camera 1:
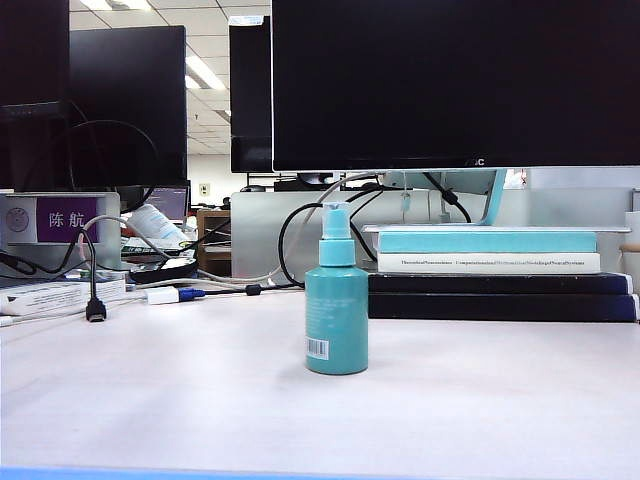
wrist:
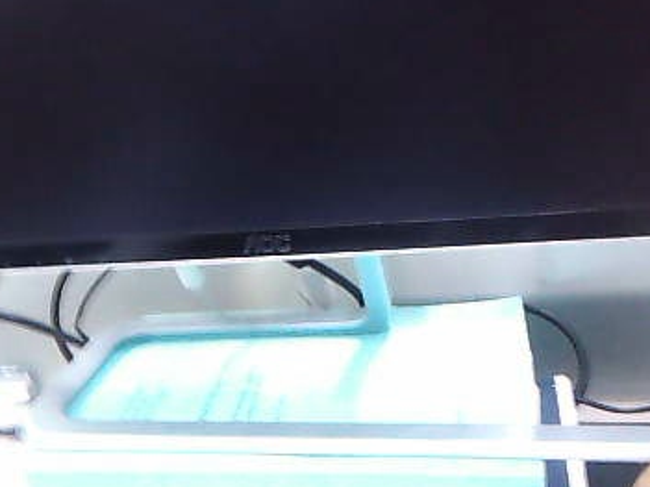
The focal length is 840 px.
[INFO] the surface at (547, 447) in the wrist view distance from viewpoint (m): 0.382
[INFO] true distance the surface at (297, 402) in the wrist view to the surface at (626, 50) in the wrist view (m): 0.230
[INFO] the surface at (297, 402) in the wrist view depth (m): 0.446
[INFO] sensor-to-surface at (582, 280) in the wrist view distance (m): 0.585
